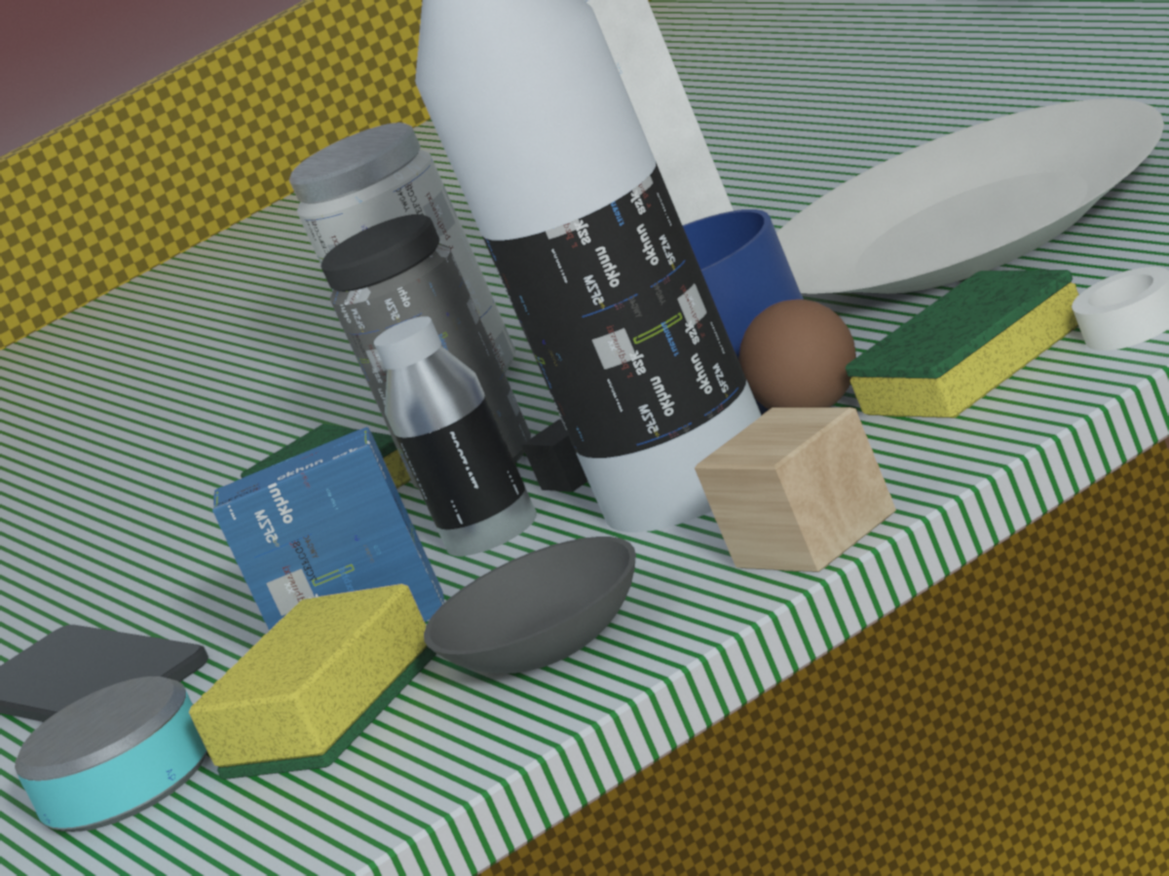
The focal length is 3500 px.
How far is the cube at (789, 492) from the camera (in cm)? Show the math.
Physical span ~ 7.5 cm
Edge pixels: (717, 523), (874, 456)
Apparent span = sqrt((874 - 717)**2 + (523 - 456)**2) = 171 px
Depth = focal length * physical span / apparent span = 3500 * 7.5 / 171 = 153.5 cm
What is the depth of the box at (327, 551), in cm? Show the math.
Physical span ~ 8.2 cm
Edge pixels: (249, 587), (408, 516)
Apparent span = sqrt((408 - 249)**2 + (587 - 516)**2) = 174 px
Depth = focal length * physical span / apparent span = 3500 * 8.2 / 174 = 164.9 cm
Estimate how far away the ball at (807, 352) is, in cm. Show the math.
Physical span ~ 5.5 cm
Edge pixels: (739, 355), (855, 351)
Apparent span = sqrt((855 - 739)**2 + (355 - 351)**2) = 116 px
Depth = focal length * physical span / apparent span = 3500 * 5.5 / 116 = 165.9 cm
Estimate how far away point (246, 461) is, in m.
1.998
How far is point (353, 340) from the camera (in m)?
1.784
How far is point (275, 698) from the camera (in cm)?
152.8
